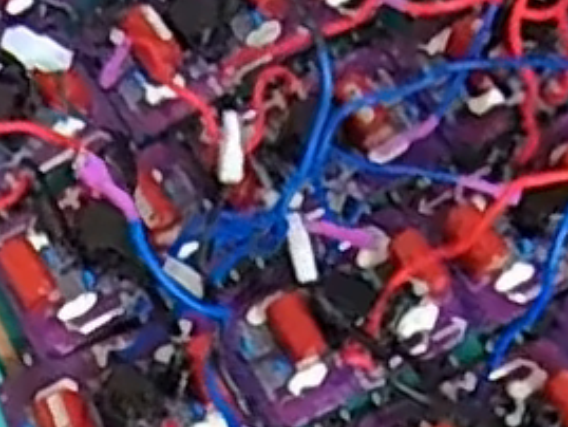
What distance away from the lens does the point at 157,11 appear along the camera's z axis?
56.1cm

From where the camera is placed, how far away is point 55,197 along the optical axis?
542 mm

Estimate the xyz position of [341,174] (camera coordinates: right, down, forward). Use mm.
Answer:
(25, -17, 555)

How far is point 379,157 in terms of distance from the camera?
555mm

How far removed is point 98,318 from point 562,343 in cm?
19.4

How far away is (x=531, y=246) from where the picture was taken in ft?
1.776

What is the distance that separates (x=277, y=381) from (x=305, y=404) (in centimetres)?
1.5

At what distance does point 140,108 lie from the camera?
1.865 ft

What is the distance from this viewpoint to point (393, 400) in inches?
20.76

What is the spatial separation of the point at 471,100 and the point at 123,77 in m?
0.155

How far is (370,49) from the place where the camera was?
1.904ft

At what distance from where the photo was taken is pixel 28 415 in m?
0.513

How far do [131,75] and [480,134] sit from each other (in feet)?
0.516

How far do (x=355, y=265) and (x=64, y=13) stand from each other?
18.0 centimetres

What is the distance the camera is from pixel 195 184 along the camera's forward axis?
0.557 m

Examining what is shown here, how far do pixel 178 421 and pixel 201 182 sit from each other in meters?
0.108

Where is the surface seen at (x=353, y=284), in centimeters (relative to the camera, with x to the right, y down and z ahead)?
(2.9, 3.0, 53.7)

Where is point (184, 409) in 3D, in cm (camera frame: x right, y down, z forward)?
(-4.1, 8.0, 51.5)
